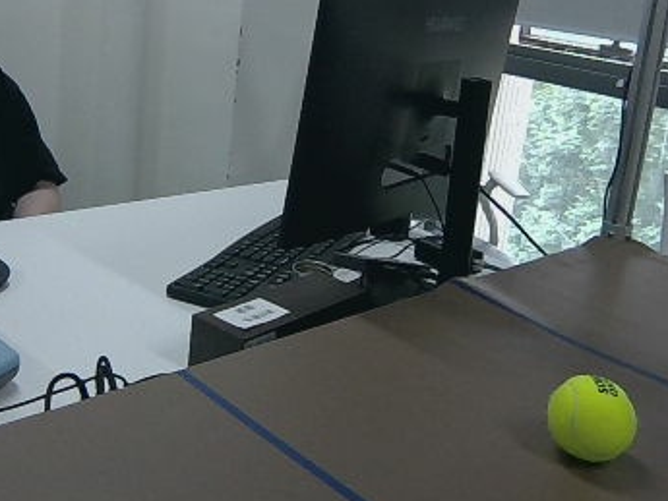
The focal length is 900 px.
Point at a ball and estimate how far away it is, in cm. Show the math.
Location: (591, 414)
Edges: (548, 418), (636, 418)
Size in the image = 636 - 548 = 88 px
True size ≈ 6.7 cm
Distance from the camera = focal length * true size / size in the image = 900 * 6.7 / 88 = 68.5 cm
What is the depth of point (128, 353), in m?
1.04
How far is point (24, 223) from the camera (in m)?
1.41
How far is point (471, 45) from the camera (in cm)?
126.0
